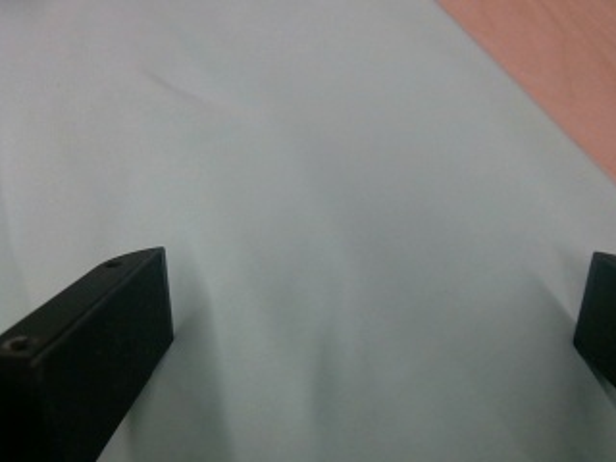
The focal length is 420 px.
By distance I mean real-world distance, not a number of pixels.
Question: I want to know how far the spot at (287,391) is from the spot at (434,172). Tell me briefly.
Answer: Approximately 6.8 cm.

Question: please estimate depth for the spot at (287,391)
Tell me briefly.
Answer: Approximately 9.0 cm.

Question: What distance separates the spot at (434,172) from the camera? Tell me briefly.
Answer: Depth: 11.4 cm.

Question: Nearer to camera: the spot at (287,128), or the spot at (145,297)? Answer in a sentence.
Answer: The spot at (145,297) is in front.

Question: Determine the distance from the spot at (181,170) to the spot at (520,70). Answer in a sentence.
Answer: It comes to 11.0 cm.

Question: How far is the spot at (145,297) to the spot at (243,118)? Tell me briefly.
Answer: approx 6.9 cm

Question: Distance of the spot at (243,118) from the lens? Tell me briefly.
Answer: Maybe 12.6 cm.

